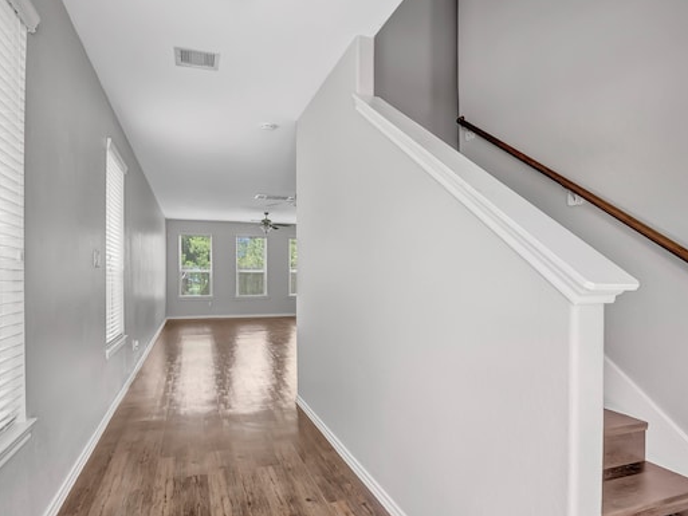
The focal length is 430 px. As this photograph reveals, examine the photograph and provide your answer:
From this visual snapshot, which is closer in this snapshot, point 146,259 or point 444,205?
point 444,205

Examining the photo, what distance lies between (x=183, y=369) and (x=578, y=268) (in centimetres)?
488

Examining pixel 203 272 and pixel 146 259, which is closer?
pixel 146 259

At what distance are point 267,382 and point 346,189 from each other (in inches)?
105

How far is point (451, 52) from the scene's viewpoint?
3.58 meters

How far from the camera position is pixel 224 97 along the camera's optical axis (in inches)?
132

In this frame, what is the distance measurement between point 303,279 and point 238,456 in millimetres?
1506

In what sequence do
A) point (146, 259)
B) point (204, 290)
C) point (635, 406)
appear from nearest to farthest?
point (635, 406)
point (146, 259)
point (204, 290)

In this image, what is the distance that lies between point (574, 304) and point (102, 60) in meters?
3.00

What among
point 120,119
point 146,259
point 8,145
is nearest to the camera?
point 8,145

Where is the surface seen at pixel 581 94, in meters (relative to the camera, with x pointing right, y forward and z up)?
(1.25, 2.40, 0.86)

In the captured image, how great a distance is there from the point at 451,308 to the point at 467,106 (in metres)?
2.07

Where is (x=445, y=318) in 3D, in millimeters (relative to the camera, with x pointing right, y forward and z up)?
(396, 1723, -239)

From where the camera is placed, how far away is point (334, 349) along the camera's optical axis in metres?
2.93

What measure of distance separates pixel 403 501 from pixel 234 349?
16.2ft

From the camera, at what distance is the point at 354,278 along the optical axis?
8.61 feet

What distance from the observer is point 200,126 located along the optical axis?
399 centimetres

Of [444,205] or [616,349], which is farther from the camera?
[616,349]

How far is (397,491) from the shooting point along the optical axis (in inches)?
80.7

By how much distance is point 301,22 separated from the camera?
242 cm

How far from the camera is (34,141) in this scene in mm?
1769

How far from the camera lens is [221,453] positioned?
2.73m

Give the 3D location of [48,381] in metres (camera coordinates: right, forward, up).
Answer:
(-1.37, 1.91, -0.57)
